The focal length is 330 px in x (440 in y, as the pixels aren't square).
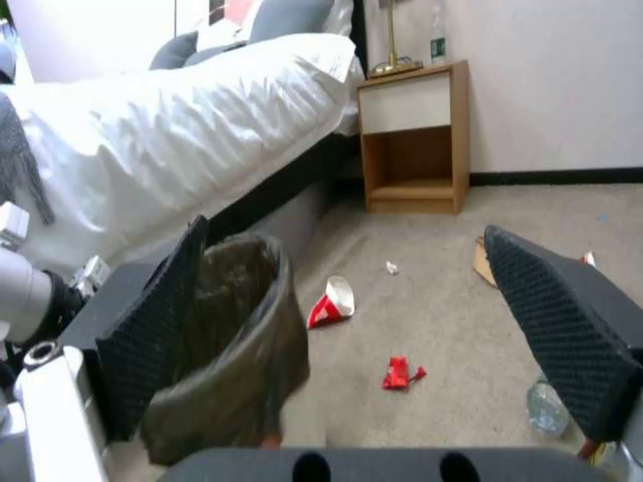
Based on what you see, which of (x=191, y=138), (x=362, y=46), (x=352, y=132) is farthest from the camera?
(x=362, y=46)

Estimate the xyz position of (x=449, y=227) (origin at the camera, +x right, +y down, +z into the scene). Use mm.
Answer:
(468, -36, 1185)

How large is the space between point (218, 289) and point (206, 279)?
2.7 centimetres

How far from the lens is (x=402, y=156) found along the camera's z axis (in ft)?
4.99

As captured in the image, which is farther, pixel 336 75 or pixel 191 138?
pixel 336 75

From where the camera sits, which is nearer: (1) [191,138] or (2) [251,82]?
(1) [191,138]

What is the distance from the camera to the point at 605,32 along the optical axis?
43.27 inches

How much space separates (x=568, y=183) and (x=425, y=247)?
70.2 centimetres

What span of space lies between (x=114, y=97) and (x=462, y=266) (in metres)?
0.93

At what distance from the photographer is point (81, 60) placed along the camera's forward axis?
9.077 feet

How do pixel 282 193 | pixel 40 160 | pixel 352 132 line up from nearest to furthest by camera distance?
pixel 40 160 < pixel 282 193 < pixel 352 132

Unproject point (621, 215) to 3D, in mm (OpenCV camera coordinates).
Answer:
(961, -61, 1022)

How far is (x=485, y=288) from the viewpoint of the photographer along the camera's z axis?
86.0 cm

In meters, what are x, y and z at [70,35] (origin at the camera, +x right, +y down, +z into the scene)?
(-2.110, -1.300, 2.709)

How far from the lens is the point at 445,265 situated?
3.242ft

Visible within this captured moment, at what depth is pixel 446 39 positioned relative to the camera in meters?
1.34

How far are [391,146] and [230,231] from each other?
905 millimetres

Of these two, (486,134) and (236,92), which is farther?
(486,134)

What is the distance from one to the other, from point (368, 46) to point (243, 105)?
2.842 ft

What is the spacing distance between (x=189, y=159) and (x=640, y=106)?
1.47m

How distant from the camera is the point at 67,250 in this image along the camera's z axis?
545 mm

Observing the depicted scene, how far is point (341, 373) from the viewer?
711mm

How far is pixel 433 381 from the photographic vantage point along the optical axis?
2.114ft
